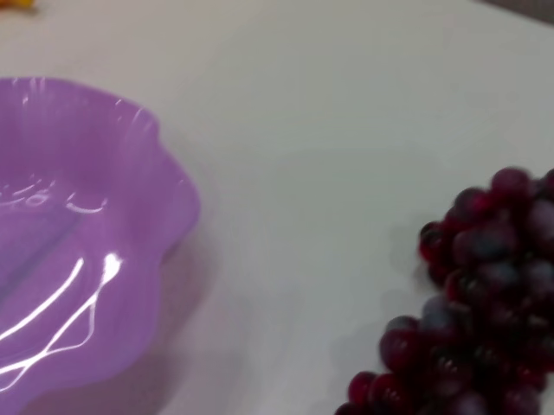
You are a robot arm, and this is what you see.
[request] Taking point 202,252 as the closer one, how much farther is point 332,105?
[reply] Around 0.07 m
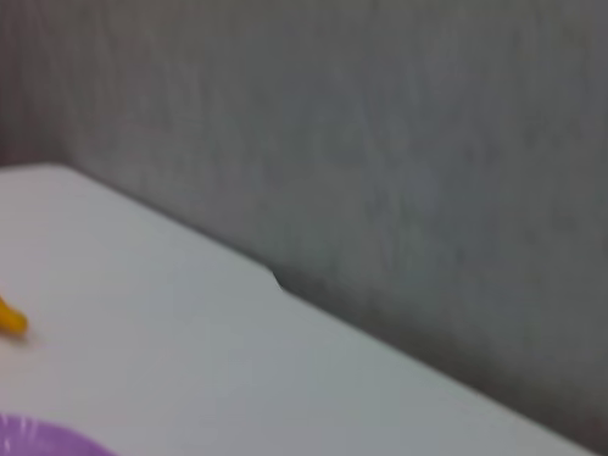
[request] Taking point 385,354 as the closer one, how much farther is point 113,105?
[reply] Around 0.27 m
